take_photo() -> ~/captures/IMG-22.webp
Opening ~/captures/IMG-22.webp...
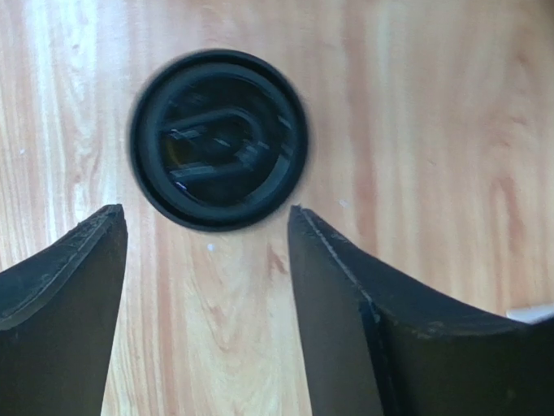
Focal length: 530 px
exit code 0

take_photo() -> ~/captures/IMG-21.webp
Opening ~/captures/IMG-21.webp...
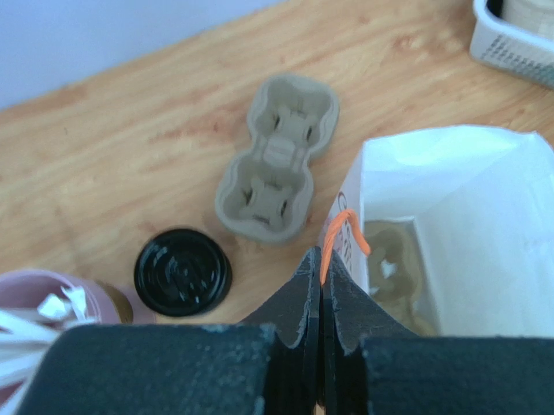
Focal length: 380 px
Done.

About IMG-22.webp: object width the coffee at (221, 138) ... 3.3 in.
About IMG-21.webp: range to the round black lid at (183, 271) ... 15.1 in.
